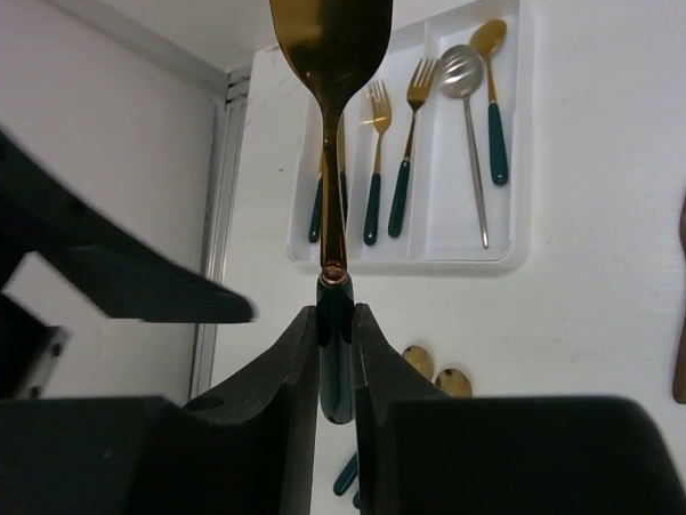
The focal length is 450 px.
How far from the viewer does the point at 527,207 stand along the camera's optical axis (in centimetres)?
40.7

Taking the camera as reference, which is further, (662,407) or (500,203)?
(500,203)

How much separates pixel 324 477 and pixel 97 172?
0.539 metres

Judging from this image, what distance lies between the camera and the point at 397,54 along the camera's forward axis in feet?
1.744

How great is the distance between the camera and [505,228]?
1.361 feet

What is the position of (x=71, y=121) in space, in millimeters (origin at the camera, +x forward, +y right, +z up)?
(654, -393, 196)

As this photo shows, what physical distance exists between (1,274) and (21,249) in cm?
1.2

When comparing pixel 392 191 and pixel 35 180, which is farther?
pixel 392 191

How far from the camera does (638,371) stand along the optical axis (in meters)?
0.336

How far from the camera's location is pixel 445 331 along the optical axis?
43.9 centimetres

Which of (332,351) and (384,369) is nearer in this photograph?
(384,369)

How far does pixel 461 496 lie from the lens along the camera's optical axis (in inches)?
1.16

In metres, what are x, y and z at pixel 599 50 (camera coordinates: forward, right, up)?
(0.394, 0.230, 0.185)

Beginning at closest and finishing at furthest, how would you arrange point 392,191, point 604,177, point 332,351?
1. point 332,351
2. point 604,177
3. point 392,191

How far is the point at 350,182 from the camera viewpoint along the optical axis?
1.761ft

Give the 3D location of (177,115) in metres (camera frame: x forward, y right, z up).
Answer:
(0.800, -0.292, 0.250)

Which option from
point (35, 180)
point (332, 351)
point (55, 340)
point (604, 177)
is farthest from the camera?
point (604, 177)

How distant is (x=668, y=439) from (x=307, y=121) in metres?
0.493

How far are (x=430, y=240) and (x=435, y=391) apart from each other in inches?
15.35

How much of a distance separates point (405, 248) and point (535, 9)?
0.887 ft

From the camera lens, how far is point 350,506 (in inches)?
18.52

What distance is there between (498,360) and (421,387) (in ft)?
1.159

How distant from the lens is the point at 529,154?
414 mm
